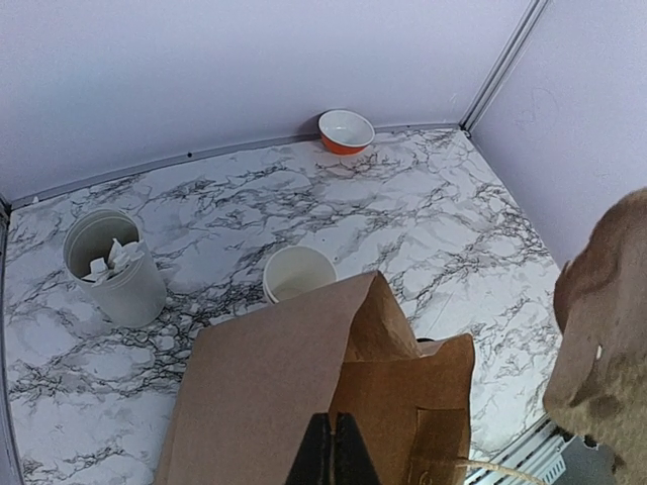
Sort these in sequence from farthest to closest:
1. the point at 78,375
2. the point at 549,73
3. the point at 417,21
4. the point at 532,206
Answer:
the point at 532,206
the point at 549,73
the point at 417,21
the point at 78,375

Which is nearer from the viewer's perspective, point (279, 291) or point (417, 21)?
point (279, 291)

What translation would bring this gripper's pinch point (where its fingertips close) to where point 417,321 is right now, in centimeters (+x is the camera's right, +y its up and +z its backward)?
(14.3, -6.7, -45.2)

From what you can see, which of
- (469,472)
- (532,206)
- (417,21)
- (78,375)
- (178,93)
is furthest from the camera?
(532,206)

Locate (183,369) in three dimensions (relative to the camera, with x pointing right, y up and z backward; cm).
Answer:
(-20.5, -16.9, -43.1)

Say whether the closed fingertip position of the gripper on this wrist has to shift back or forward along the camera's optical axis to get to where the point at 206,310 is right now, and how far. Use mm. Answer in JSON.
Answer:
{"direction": "forward", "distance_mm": 388}

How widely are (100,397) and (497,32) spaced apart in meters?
1.060

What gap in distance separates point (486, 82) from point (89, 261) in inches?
37.92

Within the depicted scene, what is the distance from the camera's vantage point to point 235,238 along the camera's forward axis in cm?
55.3

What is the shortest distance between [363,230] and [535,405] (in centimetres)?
46.1

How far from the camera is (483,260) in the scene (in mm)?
643

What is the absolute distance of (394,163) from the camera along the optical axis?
0.732m

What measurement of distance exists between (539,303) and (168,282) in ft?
2.310

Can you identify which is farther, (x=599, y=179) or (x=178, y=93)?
(x=599, y=179)

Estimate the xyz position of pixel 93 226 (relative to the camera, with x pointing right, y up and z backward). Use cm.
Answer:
(-30.1, 2.8, -36.4)

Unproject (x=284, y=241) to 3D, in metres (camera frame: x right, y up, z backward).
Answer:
(-0.075, 0.012, -0.568)

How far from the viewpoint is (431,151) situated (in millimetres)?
785

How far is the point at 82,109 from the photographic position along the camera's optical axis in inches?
17.46

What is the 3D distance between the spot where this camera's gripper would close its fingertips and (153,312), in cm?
43.3

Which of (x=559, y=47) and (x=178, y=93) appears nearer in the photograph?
(x=178, y=93)

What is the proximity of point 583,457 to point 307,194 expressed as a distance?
0.768 meters

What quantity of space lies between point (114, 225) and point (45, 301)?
22.5cm

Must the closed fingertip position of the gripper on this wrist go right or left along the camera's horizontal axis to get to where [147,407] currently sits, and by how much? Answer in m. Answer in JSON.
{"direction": "left", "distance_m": 0.251}

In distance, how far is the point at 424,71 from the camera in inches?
27.10

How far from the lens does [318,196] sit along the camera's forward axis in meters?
0.635

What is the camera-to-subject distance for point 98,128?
49.1 cm

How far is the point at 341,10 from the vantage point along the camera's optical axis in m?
0.494
